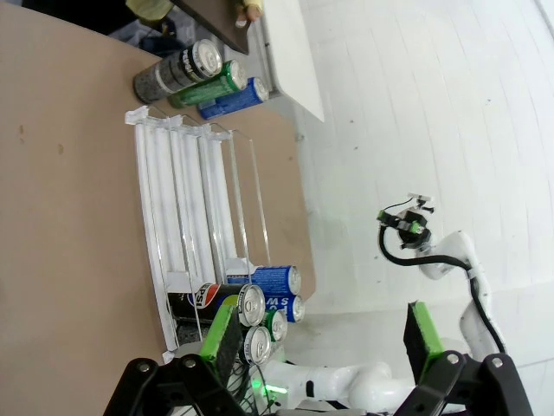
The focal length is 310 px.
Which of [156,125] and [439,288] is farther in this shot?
[439,288]

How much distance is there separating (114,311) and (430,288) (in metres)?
1.82

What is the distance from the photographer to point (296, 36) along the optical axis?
1.31 meters

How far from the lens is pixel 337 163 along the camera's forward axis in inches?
76.89

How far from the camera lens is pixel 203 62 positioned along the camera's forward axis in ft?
1.25

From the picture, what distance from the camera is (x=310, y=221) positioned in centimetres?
204.0

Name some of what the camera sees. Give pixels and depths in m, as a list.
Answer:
- rack (186,217): 0.499 m

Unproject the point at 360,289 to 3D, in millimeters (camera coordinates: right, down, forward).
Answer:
(536, 489, 1917)

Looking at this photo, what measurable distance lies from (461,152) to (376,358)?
1415 mm

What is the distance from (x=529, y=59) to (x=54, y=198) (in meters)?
2.43

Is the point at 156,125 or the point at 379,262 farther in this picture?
the point at 379,262

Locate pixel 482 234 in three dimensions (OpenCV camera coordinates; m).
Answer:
(1.230, 0.133, 1.596)

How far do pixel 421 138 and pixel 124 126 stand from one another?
1.75 metres

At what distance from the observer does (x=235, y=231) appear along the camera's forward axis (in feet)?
2.11

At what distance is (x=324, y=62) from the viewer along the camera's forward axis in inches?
76.68

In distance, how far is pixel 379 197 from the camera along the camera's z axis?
1.85 metres

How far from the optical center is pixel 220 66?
414 mm

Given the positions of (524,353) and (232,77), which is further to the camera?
(524,353)
